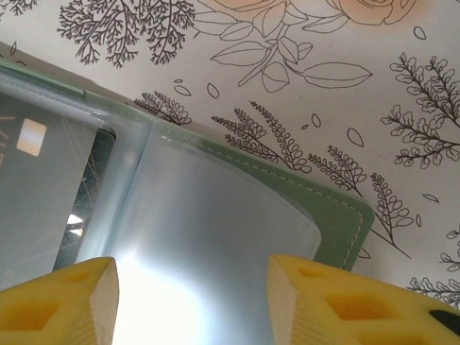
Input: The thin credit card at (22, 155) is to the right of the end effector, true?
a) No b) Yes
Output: a) No
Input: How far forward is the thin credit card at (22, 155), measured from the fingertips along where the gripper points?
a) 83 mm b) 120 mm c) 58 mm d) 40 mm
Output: d) 40 mm
